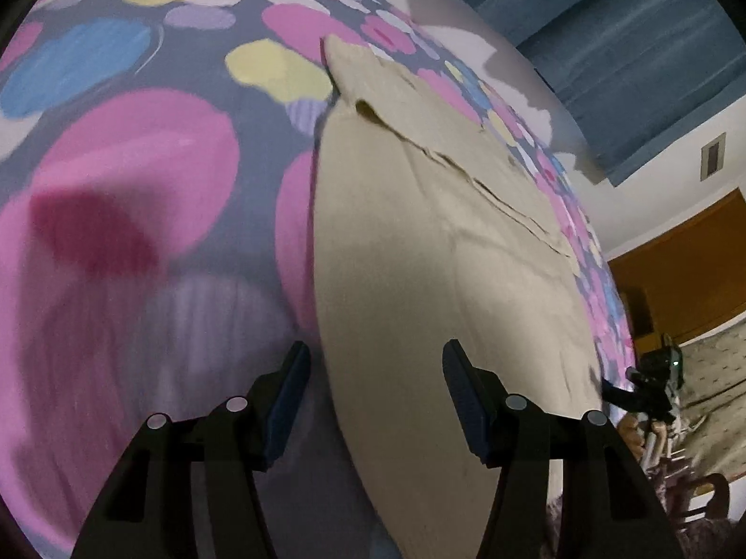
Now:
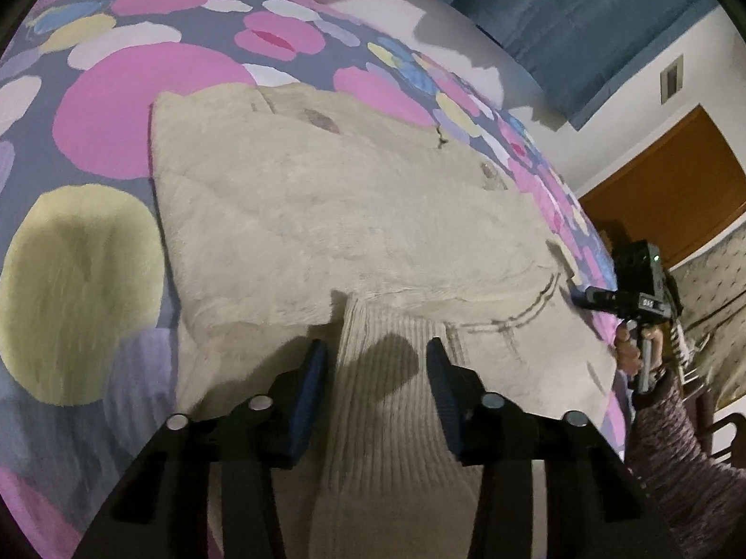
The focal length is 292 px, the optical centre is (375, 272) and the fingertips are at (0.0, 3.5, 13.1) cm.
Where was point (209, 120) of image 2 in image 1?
[353, 57]
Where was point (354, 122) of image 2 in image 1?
[425, 92]
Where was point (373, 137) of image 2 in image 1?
[437, 104]
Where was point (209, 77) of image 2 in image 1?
[351, 40]
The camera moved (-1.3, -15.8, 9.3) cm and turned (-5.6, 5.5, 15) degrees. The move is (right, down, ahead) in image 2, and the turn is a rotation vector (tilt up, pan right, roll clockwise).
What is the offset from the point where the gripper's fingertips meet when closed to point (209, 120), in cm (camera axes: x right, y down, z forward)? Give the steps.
Match in image 1: (353, 57)
Lens distortion: too large to triangulate
Estimated depth ≈ 14.0 cm
Right of the camera ≈ -10.3 cm
Down from the camera ≈ -9.4 cm
Offset = (right, down, depth) − fingertips = (-10.3, -9.4, 14.0) − (0.0, 3.5, 13.1) = (-10.3, -12.9, 0.9) cm
Between the fingers? no
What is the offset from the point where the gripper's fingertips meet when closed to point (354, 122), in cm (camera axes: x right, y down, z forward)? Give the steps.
Match in image 1: (425, 92)
Lens distortion: too large to triangulate
Estimated depth ≈ 23.2 cm
Right of the camera ≈ -1.9 cm
Down from the camera ≈ -13.2 cm
Offset = (right, down, depth) − fingertips = (-1.9, -13.2, 23.2) − (0.0, 3.5, 13.1) = (-1.9, -16.7, 10.1) cm
Between the fingers? no
